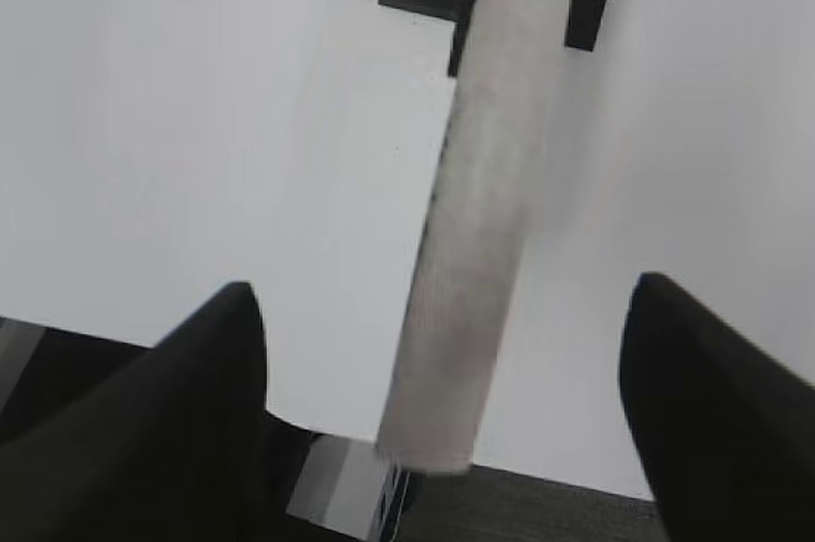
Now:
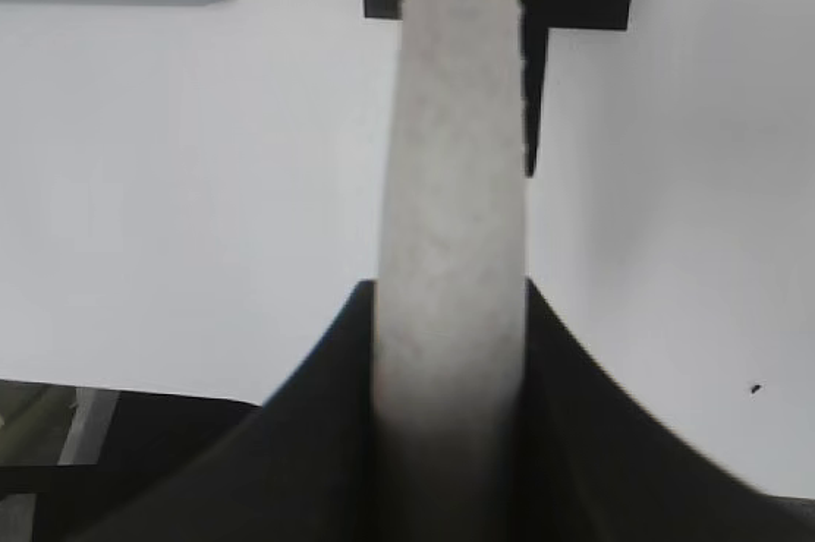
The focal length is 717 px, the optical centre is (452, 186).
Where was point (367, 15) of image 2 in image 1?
[380, 2]
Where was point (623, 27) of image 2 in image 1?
[590, 49]
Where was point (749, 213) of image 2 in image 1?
[671, 225]
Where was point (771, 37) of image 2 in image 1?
[704, 76]
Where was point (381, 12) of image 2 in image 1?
[393, 1]
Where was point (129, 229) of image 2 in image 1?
[118, 166]
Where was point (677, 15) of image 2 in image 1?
[634, 46]
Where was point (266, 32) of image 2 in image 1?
[288, 4]
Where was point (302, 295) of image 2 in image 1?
[269, 252]
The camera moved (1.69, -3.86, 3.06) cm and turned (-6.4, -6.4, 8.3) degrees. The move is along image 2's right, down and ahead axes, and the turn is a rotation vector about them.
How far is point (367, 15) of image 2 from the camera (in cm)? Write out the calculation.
Same point in image 1: (380, 2)
Lens distortion: small
Corrected for the turn = (380, 2) rotated by (6.4, 6.4, -8.3) degrees = (427, -77)
Disparity in y = -77 - 15 = -92 px
Pixels from centre = -77 - 186 = -263 px
Depth = (focal length * move down - pixels from centre * move ahead) / disparity = (717 * (-3.86) - (-263) * 3.06) / (-92) = (-2767.62 - (-804.78)) / (-92) = -1962.84 / (-92) = 21.3 cm
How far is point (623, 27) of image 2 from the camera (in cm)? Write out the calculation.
Same point in image 1: (590, 49)
Lens distortion: small
Corrected for the turn = (590, 49) rotated by (6.4, 6.4, -8.3) degrees = (652, -67)
Disparity in y = -67 - 27 = -94 px
Pixels from centre = -67 - 186 = -253 px
Depth = (focal length * move down - pixels from centre * move ahead) / disparity = (717 * (-3.86) - (-253) * 3.06) / (-94) = (-2767.62 - (-774.18)) / (-94) = -1993.44 / (-94) = 21.2 cm
